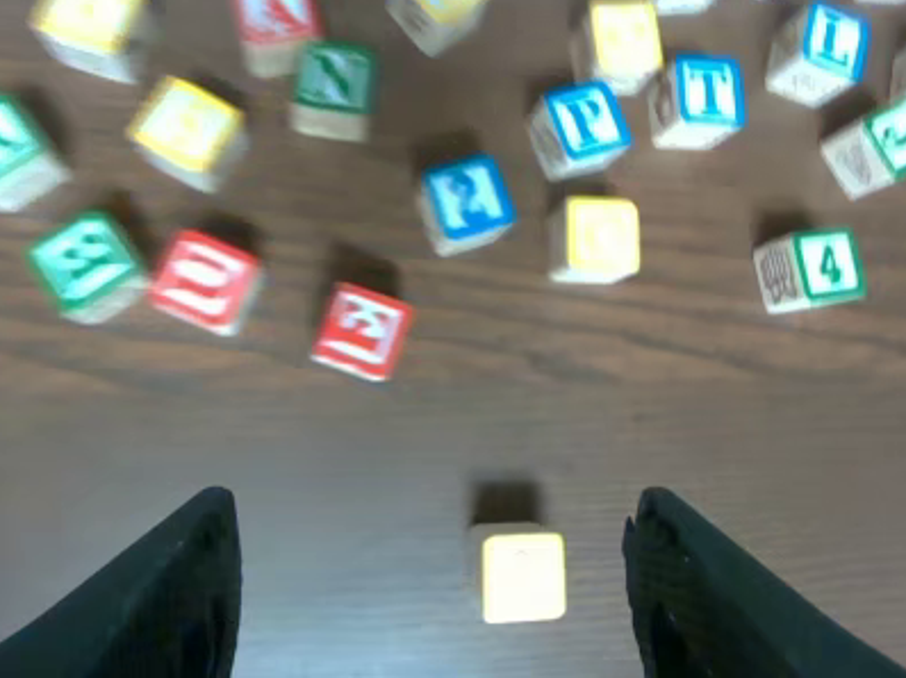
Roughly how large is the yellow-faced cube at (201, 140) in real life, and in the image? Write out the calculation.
Actual size ≈ 4.1 cm
Opposite edges: (143, 106), (235, 161)
Size in pixels = √((235 - 143)² + (161 - 106)²) = 107 px
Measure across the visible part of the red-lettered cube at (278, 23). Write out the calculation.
Actual size ≈ 3.2 cm
Opposite edges: (239, 32), (317, 15)
Size in pixels = √((317 - 239)² + (32 - 15)²) = 80 px
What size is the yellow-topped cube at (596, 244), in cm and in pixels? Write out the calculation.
Actual size ≈ 3.6 cm
Opposite edges: (595, 283), (599, 197)
Size in pixels = √((599 - 595)² + (283 - 197)²) = 86 px
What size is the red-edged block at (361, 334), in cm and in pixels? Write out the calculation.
Actual size ≈ 3.1 cm
Opposite edges: (349, 371), (376, 293)
Size in pixels = √((376 - 349)² + (371 - 293)²) = 83 px
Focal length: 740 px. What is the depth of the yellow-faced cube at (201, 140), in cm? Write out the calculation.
Depth = focal length × actual size / size in pixels = 740 × 4.1 / 107 = 28.4 cm
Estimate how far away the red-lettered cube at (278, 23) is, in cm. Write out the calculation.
Depth = focal length × actual size / size in pixels = 740 × 3.2 / 80 = 29.6 cm
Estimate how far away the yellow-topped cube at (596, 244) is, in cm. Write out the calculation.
Depth = focal length × actual size / size in pixels = 740 × 3.6 / 86 = 31.0 cm
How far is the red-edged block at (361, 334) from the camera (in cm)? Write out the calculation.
Depth = focal length × actual size / size in pixels = 740 × 3.1 / 83 = 27.6 cm
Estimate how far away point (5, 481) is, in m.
0.280
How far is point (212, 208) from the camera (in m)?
0.312
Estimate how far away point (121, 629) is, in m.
0.062
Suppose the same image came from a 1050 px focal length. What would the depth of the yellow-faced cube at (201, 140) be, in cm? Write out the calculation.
Depth = focal length × actual size / size in pixels = 1050 × 4.1 / 107 = 40.2 cm
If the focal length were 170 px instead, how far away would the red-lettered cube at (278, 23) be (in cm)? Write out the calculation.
Depth = focal length × actual size / size in pixels = 170 × 3.2 / 80 = 6.8 cm
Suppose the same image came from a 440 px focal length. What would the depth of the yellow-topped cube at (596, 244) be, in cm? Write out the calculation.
Depth = focal length × actual size / size in pixels = 440 × 3.6 / 86 = 18.4 cm
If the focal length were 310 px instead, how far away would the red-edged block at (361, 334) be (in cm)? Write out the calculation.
Depth = focal length × actual size / size in pixels = 310 × 3.1 / 83 = 11.6 cm
